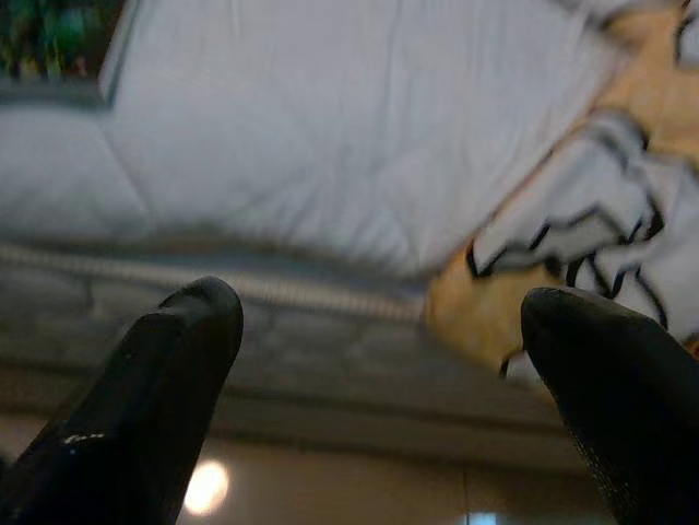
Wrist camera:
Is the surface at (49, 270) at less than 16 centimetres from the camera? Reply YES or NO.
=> NO
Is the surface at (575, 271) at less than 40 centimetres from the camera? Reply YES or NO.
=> YES
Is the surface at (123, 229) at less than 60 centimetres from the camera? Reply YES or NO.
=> YES
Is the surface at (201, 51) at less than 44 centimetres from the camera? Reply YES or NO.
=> YES
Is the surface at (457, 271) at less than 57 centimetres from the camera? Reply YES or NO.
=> YES
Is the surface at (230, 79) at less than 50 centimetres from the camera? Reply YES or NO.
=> YES
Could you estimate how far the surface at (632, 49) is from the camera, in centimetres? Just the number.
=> 35.5
